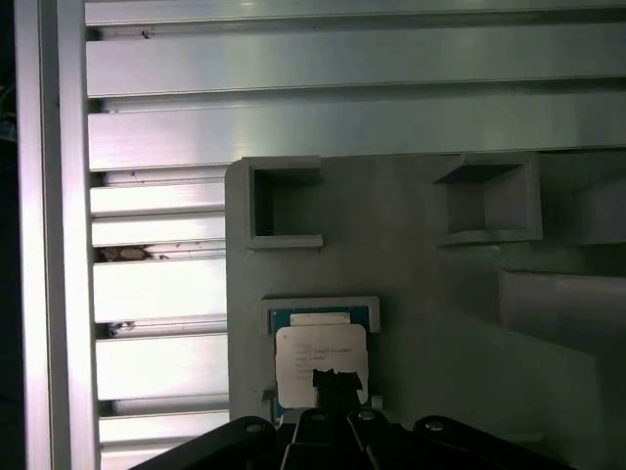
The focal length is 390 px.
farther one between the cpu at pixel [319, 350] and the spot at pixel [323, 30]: The spot at pixel [323, 30]
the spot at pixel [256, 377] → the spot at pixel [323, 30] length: 7 in
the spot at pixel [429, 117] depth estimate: 8 in
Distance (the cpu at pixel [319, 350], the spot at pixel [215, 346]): 2 in
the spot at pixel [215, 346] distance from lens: 8 in
